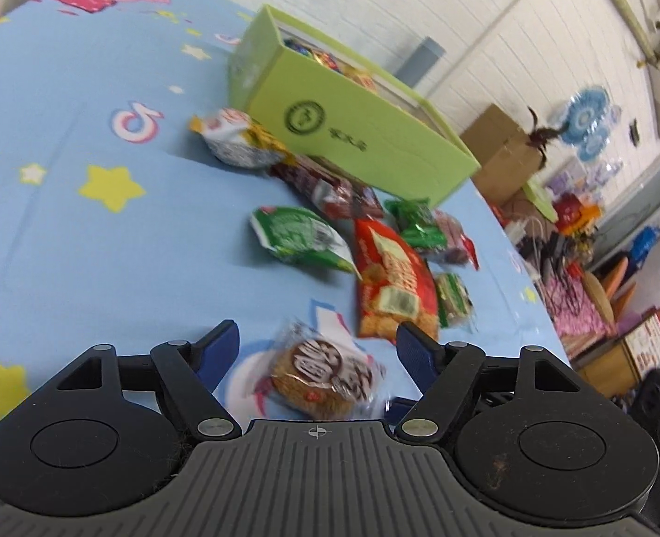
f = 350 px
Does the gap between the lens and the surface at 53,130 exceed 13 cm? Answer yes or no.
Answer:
yes
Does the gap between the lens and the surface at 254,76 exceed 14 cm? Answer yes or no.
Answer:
yes
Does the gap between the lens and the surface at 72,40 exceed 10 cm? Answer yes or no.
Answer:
yes
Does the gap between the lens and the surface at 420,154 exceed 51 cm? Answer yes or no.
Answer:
no
